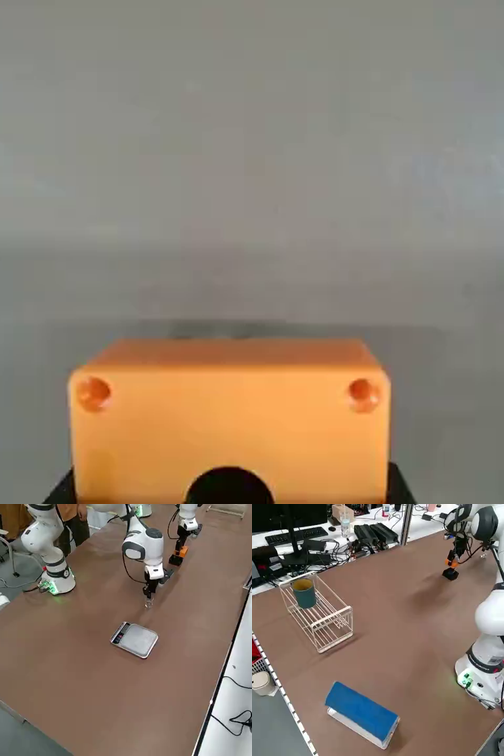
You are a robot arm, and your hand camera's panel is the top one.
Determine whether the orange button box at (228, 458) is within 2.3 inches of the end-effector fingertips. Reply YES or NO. YES.
